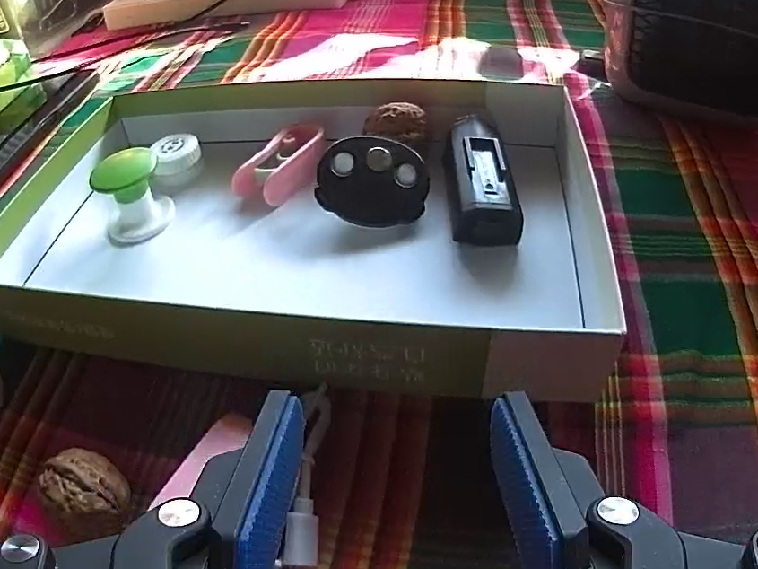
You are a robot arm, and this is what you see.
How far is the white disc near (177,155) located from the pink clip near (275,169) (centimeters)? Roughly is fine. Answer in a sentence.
The vector from the white disc near (177,155) to the pink clip near (275,169) has a length of 5 centimeters.
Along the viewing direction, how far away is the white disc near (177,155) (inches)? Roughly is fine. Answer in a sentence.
Seen from the camera, the white disc near (177,155) lies at a depth of 10 inches.
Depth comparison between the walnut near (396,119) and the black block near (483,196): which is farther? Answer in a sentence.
Out of the walnut near (396,119) and the black block near (483,196), the one further from the camera is the walnut.
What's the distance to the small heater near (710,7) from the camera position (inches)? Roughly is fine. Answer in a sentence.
Along the camera's viewing axis, the small heater near (710,7) is 9 inches out.
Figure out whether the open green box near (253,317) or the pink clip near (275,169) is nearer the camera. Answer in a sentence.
Of the pink clip near (275,169) and the open green box near (253,317), the shallower in depth is the open green box.
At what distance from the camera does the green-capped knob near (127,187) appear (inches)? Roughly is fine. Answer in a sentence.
In this image, the depth of the green-capped knob near (127,187) is roughly 8 inches.
